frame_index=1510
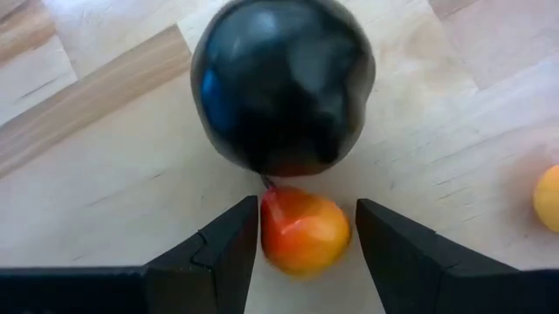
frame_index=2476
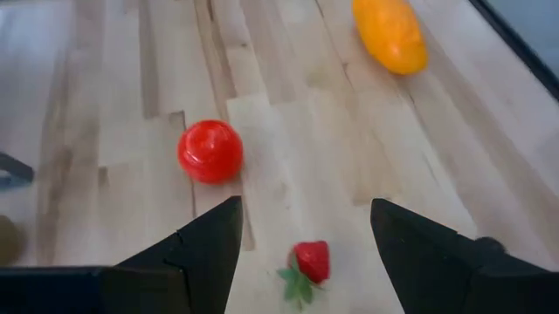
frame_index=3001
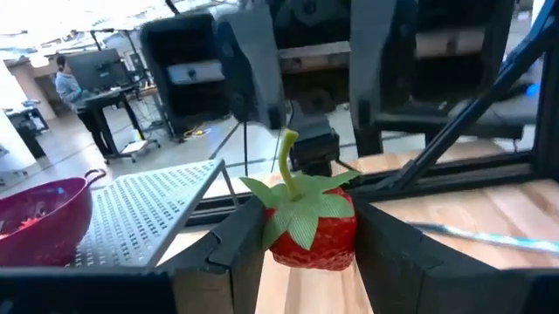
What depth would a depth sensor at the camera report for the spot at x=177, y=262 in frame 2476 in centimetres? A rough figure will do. 6 centimeters.
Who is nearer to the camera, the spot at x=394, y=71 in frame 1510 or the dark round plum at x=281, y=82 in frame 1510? The dark round plum at x=281, y=82 in frame 1510.
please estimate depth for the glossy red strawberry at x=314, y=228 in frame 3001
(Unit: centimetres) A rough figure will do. 9 centimeters.
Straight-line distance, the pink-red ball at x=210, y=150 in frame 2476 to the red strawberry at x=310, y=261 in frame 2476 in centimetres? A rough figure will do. 11 centimeters.
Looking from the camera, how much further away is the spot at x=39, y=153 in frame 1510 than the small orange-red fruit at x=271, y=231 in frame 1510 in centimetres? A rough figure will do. 3 centimeters.
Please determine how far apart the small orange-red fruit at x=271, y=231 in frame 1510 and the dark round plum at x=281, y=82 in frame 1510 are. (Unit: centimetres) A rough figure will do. 5 centimeters.
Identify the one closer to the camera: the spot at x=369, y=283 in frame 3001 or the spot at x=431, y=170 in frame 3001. The spot at x=369, y=283 in frame 3001.
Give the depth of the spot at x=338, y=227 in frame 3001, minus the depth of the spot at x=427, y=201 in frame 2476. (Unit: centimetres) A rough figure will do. -15 centimeters.
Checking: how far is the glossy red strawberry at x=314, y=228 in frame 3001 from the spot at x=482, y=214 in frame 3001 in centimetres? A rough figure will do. 43 centimeters.
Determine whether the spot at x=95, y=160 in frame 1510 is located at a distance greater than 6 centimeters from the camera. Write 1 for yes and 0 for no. 1
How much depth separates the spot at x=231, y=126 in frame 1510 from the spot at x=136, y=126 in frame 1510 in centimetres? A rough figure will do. 5 centimeters.
